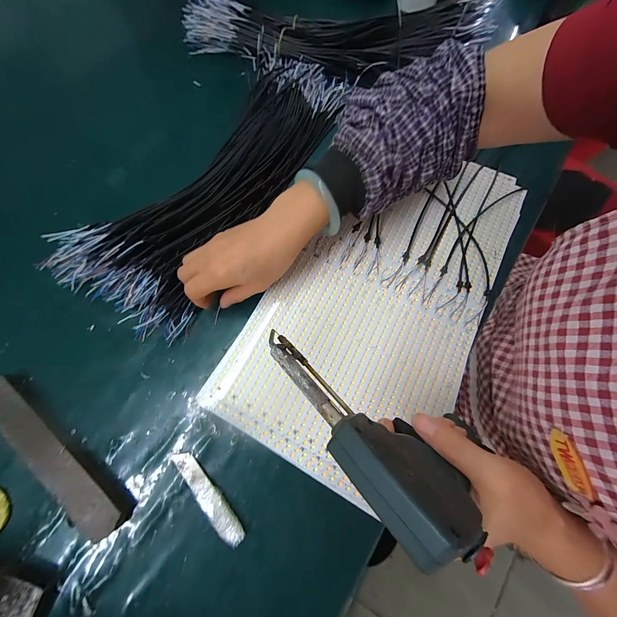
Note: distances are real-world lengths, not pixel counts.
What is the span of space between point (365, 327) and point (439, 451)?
0.143 m

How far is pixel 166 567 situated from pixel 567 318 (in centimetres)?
40.9

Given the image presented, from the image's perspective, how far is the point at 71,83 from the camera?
24.17 inches

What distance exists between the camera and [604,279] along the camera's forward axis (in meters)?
0.172

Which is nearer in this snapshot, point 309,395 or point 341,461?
point 341,461

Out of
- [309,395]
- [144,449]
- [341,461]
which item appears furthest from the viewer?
[144,449]

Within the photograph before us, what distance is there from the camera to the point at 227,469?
281 millimetres

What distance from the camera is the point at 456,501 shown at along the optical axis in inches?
6.08

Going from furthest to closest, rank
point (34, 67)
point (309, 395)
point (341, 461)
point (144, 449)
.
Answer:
1. point (34, 67)
2. point (144, 449)
3. point (309, 395)
4. point (341, 461)

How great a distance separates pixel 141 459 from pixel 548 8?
92.2 cm

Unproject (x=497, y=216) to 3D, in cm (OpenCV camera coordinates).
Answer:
(24.9, -12.2, 34.6)

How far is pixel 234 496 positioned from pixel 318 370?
158 millimetres

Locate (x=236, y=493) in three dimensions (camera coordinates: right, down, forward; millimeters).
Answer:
(-76, 195, 276)

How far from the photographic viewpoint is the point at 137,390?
30.1 centimetres

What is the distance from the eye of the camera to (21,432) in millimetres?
270

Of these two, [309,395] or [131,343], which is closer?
[309,395]

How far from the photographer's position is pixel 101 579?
0.254 metres

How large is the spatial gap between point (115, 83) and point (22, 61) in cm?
16.1

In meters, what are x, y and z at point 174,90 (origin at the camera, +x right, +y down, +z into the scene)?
(-0.341, -0.554, 0.668)

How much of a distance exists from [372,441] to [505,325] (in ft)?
0.783

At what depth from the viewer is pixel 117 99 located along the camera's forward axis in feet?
2.123

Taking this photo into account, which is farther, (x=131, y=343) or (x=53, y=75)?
(x=53, y=75)

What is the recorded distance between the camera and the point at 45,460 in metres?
0.266
